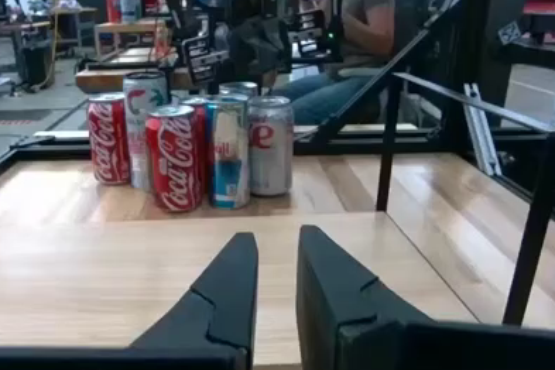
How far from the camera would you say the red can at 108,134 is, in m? Roughly 0.632 metres from the viewpoint.
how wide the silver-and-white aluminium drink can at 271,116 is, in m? Best guess: 0.056 metres.
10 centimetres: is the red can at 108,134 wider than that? No
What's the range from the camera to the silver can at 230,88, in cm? 60.6 centimetres from the camera.
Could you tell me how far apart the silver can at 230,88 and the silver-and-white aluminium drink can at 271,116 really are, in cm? Straight line: 7.7 centimetres.
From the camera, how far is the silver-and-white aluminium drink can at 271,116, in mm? 565 millimetres, roughly.
